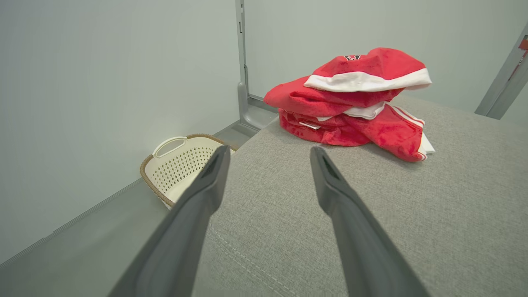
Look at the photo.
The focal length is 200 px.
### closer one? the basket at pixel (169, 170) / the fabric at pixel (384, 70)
the fabric

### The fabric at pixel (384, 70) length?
14.9 cm

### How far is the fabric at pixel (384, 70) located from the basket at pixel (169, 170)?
65.1 cm

